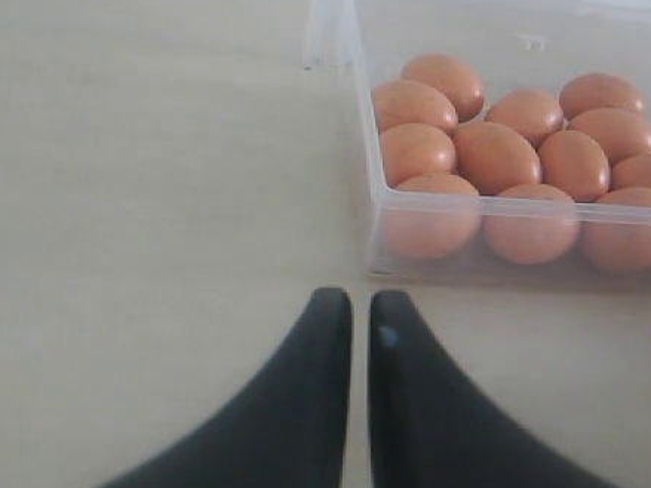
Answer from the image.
- pixel x=94, y=15 depth: 21.3 inches
- pixel x=248, y=245 depth: 14.8 inches
- farther object (pixel x=230, y=463 | pixel x=343, y=206): pixel x=343, y=206
- pixel x=573, y=71 camera depth: 20.0 inches
- pixel x=272, y=239 depth (from camera): 14.9 inches
- depth to pixel x=352, y=15: 17.1 inches
